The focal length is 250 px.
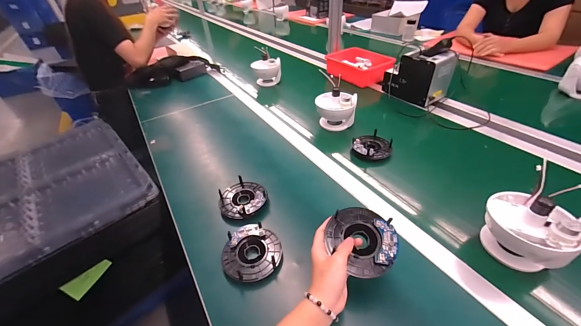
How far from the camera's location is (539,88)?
1047 millimetres

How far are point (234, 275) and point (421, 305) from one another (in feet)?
0.961

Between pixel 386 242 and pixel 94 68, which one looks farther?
pixel 94 68

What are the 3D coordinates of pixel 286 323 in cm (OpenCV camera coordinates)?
(-0.4, 19.4, 30.6)

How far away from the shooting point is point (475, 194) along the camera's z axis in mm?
669

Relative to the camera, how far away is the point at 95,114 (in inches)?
47.86

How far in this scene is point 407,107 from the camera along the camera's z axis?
0.866 meters

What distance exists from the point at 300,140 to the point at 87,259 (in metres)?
0.621

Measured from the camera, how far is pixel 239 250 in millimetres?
450

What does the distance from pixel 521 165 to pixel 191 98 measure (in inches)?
45.96

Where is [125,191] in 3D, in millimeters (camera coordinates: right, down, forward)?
(-459, 80, 705)

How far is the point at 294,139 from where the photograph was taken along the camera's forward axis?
28.36 inches

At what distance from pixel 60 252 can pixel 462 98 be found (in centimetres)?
174.5

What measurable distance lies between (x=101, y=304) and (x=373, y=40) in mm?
1854

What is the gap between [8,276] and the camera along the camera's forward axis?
53.3 centimetres

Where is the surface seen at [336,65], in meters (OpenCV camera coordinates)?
(0.188, -0.398, 1.030)

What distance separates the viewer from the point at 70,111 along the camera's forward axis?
6.864 ft

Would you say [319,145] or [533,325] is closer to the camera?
[533,325]

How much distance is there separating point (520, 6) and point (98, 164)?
1.952 m

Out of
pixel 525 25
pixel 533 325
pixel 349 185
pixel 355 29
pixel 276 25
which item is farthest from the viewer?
pixel 276 25

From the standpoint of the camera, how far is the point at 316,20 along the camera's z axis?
205.9 centimetres

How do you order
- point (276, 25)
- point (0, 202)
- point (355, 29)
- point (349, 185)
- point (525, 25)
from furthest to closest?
point (276, 25), point (355, 29), point (525, 25), point (0, 202), point (349, 185)

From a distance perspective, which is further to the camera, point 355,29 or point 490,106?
point 355,29
